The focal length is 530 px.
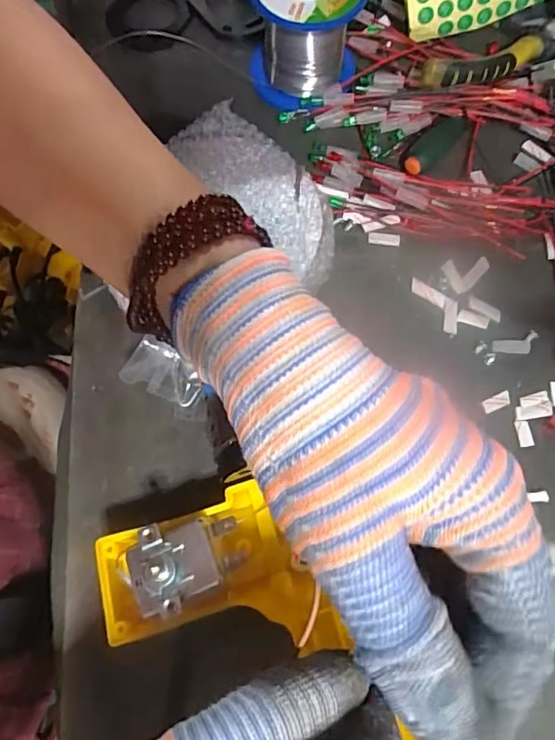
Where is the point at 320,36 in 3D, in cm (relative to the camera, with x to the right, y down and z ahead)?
(2.4, -18.4, 28.1)

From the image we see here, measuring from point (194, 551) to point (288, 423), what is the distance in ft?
0.365

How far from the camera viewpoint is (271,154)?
0.293 metres

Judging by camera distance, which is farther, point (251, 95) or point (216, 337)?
point (251, 95)

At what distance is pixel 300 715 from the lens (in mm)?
157

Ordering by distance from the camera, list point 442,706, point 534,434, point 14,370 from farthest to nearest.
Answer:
point 14,370 > point 534,434 > point 442,706

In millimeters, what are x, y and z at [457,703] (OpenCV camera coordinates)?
(43, 79, 129)

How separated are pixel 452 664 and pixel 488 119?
0.302 meters

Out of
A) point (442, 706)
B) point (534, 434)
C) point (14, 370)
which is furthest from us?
point (14, 370)

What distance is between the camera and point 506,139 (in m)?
0.315

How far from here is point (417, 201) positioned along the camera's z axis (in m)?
0.299

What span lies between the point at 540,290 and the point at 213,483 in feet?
0.679

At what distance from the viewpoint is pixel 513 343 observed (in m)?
0.280

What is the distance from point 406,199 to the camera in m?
0.299

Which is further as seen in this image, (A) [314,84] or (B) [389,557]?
(A) [314,84]

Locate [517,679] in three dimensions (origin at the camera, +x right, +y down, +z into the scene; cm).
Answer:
(6.3, 8.1, 14.1)

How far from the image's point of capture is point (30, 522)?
327 mm

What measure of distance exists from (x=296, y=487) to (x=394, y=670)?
0.052m

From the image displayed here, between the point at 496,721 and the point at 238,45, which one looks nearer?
the point at 496,721

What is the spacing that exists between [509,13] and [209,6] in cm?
19.6

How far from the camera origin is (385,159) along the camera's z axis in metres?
0.315

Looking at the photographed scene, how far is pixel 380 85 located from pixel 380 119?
0.023m

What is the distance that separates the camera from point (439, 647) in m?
0.132
